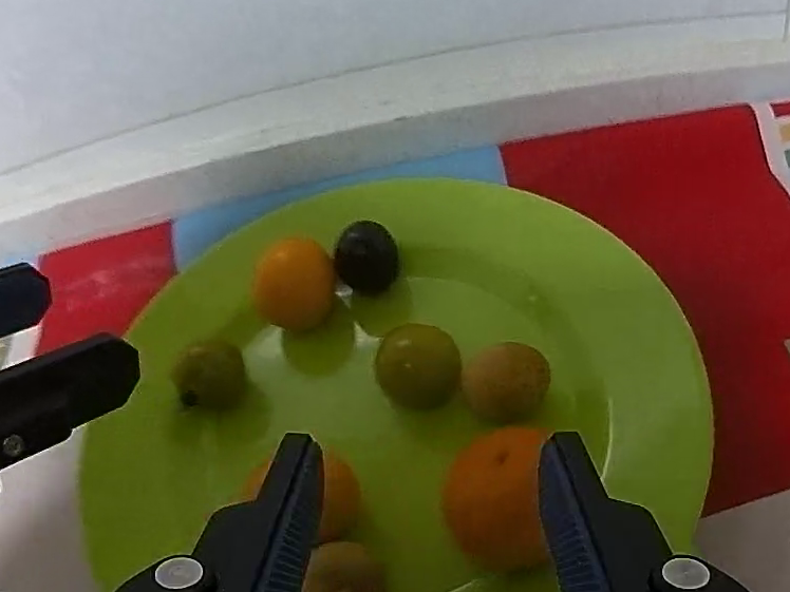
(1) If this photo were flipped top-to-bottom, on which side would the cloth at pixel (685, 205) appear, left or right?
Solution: right
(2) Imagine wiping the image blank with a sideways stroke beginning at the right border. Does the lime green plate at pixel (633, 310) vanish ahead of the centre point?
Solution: yes
